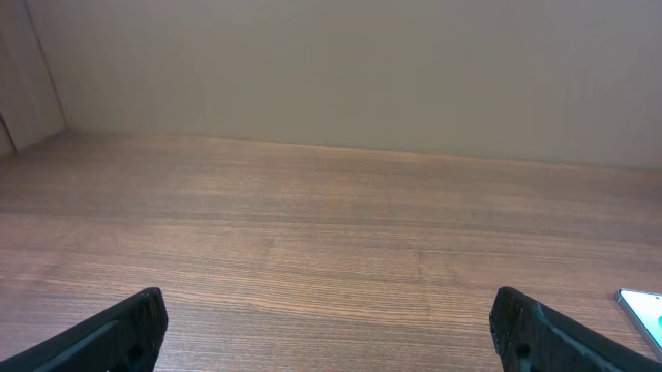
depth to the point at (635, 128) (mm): 580
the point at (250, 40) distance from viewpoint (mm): 554
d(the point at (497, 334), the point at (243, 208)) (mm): 386
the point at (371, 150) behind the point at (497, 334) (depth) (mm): 534
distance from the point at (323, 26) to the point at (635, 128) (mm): 568
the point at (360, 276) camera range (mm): 347
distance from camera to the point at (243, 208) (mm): 443
